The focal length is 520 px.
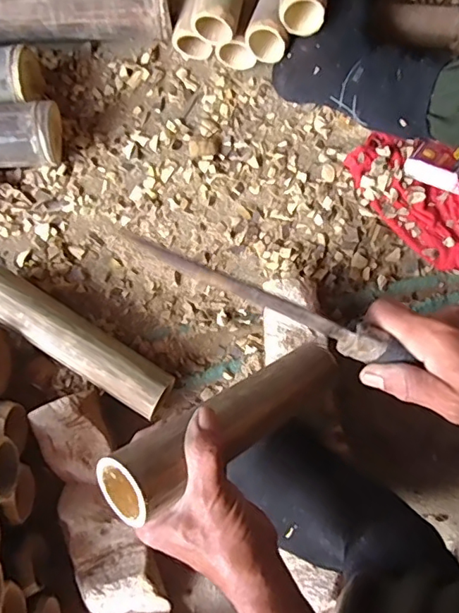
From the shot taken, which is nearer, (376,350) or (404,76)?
(376,350)

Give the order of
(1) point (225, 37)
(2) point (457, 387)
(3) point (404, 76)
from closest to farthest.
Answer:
(2) point (457, 387)
(3) point (404, 76)
(1) point (225, 37)

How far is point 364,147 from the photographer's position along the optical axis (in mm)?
628

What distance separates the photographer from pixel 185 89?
0.668 m

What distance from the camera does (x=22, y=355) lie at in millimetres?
594

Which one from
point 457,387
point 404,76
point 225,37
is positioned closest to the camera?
point 457,387

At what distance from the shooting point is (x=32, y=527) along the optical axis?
1.761 feet

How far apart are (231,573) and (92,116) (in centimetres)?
54.6

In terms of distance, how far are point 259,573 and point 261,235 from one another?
1.234 ft

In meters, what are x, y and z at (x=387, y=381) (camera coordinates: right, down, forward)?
(0.113, 0.053, 0.369)

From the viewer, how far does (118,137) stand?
0.650m

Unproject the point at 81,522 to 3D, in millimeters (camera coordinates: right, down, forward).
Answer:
(-139, 203, 501)

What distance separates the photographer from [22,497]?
535 mm

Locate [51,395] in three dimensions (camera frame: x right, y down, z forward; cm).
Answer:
(-19.6, 9.7, 58.3)

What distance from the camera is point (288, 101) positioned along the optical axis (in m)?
0.652

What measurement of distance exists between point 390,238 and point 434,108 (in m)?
0.157

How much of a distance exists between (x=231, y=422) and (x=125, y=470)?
0.297ft

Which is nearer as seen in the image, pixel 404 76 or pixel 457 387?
pixel 457 387

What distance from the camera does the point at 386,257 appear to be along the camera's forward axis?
61.9cm

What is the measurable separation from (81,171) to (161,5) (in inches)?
8.78

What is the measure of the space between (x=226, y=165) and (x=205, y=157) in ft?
0.092

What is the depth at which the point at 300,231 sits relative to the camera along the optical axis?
62.6 centimetres

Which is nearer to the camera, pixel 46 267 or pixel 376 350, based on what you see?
pixel 376 350
